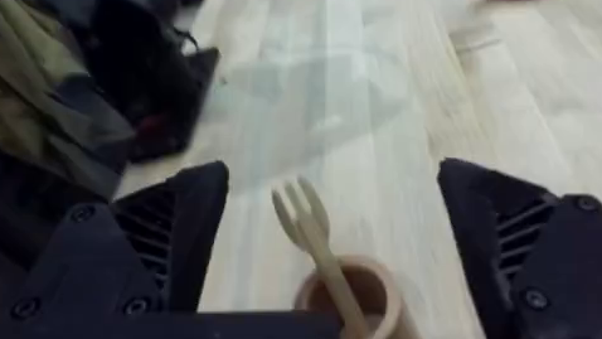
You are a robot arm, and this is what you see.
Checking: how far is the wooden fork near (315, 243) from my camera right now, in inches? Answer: 10 inches.
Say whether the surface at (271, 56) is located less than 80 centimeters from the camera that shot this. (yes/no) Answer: Yes.
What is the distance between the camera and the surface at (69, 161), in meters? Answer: 1.57 meters.
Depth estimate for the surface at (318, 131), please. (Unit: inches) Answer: 17 inches.
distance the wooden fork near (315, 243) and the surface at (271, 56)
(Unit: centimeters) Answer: 37 centimeters.
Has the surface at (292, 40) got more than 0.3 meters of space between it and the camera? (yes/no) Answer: Yes.
